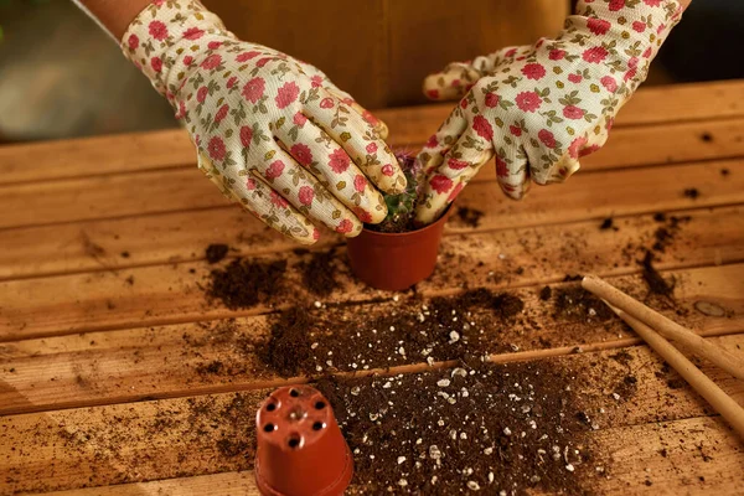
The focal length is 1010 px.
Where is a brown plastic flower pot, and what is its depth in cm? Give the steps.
Pixel: (396, 256)
Opposite edges: (351, 267), (438, 246)
Size in pixels = √((438 − 351)² + (267 − 246)²) = 89 px
Real size ≈ 5.7 cm
Depth = focal length × real size ÷ size in pixels = 1010 × 5.7 ÷ 89 = 64.7 cm
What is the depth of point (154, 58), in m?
0.63
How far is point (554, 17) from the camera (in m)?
0.76
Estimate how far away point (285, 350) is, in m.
0.63
